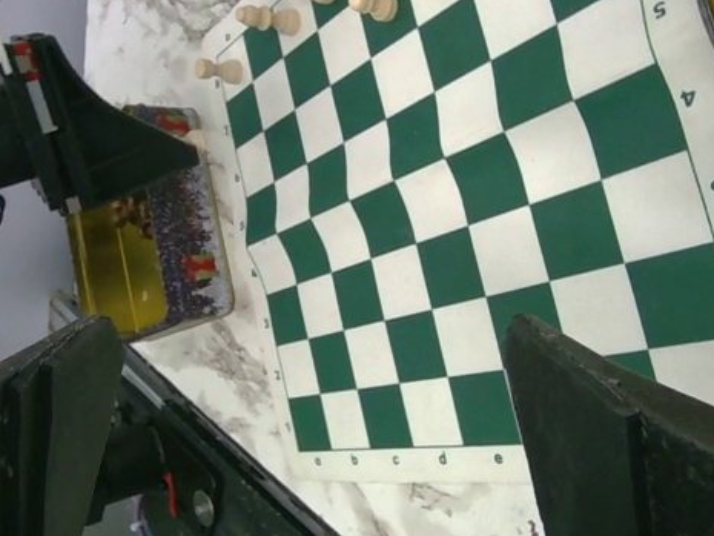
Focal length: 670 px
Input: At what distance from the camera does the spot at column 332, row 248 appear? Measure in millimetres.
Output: roughly 419 mm
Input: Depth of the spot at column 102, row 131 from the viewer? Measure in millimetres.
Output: roughly 384 mm
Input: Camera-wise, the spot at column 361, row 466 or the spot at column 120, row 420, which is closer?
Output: the spot at column 361, row 466
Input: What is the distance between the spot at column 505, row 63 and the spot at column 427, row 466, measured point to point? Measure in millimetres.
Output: roughly 221 mm
